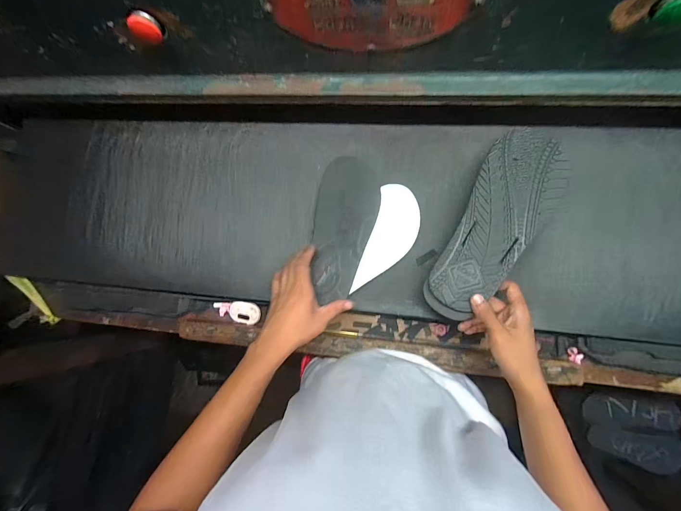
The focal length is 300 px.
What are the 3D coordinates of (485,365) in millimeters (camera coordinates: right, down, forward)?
(238, 180, 485)

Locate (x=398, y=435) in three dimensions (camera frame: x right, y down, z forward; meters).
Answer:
(0.053, 0.165, 0.271)

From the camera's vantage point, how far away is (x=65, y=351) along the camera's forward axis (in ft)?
3.377

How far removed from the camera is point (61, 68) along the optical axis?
18.07 inches

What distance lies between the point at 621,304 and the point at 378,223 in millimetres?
382

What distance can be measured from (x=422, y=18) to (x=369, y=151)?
0.208 meters

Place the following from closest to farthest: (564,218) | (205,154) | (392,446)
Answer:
(392,446) < (564,218) < (205,154)

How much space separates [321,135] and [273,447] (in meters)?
0.469

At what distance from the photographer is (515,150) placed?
0.437 meters

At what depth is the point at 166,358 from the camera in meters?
1.469

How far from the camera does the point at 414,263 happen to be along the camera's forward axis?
49.4 cm

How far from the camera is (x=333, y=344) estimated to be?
0.522 metres

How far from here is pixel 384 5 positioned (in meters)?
0.324

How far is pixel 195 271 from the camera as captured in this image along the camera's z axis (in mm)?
540

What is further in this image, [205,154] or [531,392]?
[205,154]

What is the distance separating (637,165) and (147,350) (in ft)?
5.687

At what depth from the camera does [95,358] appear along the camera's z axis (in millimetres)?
1147

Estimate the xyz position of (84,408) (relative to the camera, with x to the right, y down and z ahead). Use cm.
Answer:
(-96.7, 57.8, 111.7)

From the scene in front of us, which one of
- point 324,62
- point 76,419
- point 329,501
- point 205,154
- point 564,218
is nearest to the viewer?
point 329,501

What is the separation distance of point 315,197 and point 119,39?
0.344 m

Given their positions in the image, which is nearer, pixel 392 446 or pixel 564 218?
pixel 392 446

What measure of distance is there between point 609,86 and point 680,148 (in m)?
0.178

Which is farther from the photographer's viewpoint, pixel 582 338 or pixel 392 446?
pixel 582 338
